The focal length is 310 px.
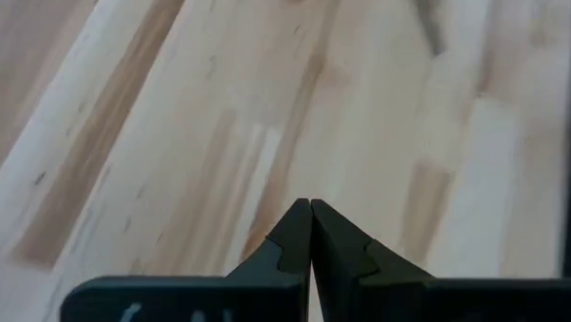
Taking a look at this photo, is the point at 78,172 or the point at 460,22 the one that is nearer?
the point at 78,172

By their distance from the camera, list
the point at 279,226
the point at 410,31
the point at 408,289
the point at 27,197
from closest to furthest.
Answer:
the point at 408,289, the point at 279,226, the point at 27,197, the point at 410,31

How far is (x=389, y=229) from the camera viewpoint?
0.652ft

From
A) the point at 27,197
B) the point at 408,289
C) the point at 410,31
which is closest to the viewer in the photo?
the point at 408,289

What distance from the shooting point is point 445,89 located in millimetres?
230

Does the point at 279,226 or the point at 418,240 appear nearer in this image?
the point at 279,226

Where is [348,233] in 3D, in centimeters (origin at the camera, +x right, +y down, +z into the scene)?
(1.6, 1.8, 7.8)

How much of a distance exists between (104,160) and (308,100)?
12.6cm

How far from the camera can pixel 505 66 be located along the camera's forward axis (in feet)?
0.816

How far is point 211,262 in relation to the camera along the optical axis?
0.559 feet

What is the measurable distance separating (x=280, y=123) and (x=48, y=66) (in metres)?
0.135

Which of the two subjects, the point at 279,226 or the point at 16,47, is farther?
the point at 16,47

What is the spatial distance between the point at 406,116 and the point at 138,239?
0.189 meters

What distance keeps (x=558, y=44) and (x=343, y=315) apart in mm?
331

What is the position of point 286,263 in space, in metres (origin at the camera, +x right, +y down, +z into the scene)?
(0.000, 0.021, 0.062)

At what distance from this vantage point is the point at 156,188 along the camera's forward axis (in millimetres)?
171

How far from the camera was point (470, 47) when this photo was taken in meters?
0.244

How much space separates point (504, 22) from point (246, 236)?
10.84 inches

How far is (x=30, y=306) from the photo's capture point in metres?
0.148

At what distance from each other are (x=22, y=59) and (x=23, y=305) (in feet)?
0.422

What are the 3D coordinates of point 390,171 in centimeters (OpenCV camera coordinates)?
(7.1, 0.7, 20.7)

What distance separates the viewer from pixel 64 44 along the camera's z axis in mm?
174

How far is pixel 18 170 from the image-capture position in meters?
0.157
